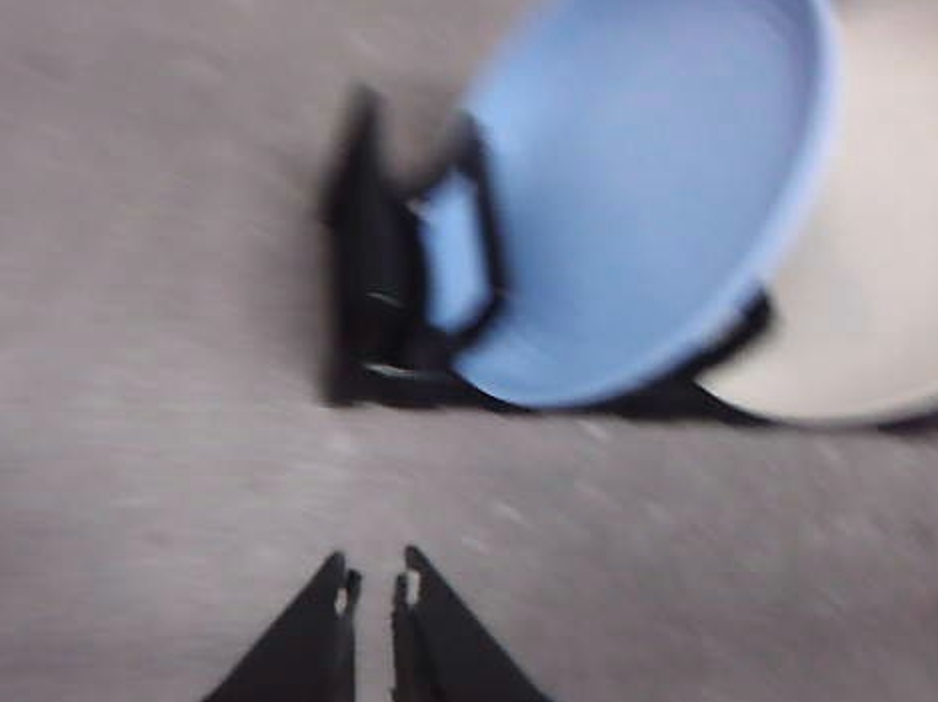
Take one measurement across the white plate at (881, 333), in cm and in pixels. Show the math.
Physical span ≈ 19.2 cm
Edge pixels: (845, 16), (845, 420)
Span in the image = 420 - 16 = 404 px
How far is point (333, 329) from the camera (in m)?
0.420
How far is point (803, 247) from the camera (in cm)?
42.9
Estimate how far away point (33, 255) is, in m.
0.401
